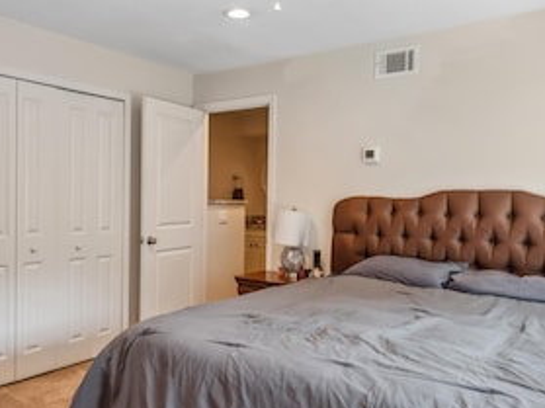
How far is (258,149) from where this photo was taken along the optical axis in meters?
7.13

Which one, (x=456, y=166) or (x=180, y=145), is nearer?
(x=456, y=166)

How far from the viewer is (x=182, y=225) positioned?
4281mm

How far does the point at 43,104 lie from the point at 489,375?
3195 mm

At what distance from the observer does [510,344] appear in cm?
178

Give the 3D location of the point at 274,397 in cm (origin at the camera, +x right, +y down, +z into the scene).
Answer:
(0, 59, 151)

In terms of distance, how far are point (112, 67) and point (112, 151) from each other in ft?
2.16

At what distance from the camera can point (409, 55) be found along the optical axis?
11.4 ft

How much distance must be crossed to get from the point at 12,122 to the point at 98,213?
916 mm

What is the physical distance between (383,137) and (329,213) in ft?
2.30

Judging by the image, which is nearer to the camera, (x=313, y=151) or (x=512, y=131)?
(x=512, y=131)

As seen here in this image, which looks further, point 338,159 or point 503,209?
point 338,159

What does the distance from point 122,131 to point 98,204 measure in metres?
0.62

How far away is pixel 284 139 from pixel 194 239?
3.98ft

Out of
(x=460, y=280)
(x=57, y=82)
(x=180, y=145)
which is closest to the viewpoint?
(x=460, y=280)

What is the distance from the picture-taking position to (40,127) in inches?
133

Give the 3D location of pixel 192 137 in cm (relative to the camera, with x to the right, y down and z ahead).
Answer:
(-72, -58, 436)

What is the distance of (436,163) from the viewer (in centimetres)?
340

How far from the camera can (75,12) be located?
3.08 m

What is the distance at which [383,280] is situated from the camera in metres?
3.11

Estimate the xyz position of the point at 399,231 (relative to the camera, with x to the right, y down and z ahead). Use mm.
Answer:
(854, 190, 3434)

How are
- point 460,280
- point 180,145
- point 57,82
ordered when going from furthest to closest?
point 180,145, point 57,82, point 460,280

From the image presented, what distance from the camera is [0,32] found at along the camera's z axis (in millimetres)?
3158
